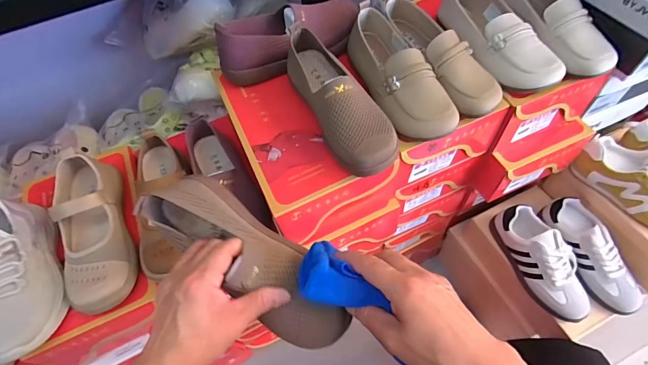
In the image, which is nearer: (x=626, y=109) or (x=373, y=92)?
(x=373, y=92)

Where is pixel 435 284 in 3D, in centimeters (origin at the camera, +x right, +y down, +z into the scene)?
(9.2, 8.4, 29.4)

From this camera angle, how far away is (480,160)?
2.066 feet

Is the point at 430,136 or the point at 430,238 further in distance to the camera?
the point at 430,238

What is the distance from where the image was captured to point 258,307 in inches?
12.59

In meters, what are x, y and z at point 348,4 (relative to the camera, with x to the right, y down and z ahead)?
(0.041, -0.298, 0.598)

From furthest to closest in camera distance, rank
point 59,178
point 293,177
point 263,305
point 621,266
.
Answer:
1. point 621,266
2. point 59,178
3. point 293,177
4. point 263,305

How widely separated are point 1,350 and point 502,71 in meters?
0.753

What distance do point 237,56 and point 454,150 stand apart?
0.364 meters

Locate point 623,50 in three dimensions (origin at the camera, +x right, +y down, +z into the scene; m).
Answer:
(0.447, -0.196, 0.531)

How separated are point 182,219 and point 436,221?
0.571 m

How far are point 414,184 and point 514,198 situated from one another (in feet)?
1.388

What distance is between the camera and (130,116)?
0.808m

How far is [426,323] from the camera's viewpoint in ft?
0.890

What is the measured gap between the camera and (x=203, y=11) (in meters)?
0.616

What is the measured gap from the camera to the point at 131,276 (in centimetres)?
49.7

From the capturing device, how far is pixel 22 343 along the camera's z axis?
442 mm

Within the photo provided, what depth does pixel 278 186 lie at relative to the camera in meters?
0.473

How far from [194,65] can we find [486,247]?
774 millimetres

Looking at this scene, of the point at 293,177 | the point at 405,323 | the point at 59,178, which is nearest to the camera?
the point at 405,323

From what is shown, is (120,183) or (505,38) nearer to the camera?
(505,38)

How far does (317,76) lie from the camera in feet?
1.763

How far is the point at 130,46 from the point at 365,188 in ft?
2.011
